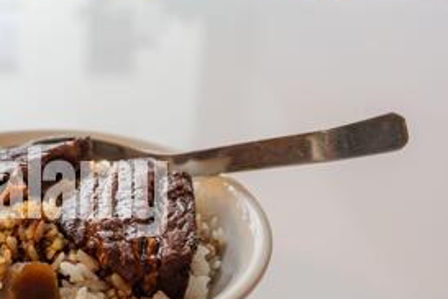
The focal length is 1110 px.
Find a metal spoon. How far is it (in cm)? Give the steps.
Location: (271, 150)
Edge pixels: (32, 143), (406, 140)
Apparent span = sqrt((406 - 32)^2 + (143 - 140)^2) = 374 px
True span ≈ 14.9 cm
Depth = focal length * true span / apparent span = 1110 * 14.9 / 374 = 44.2 cm
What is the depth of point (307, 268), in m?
0.515
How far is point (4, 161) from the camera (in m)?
0.451
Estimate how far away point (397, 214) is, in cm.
56.1
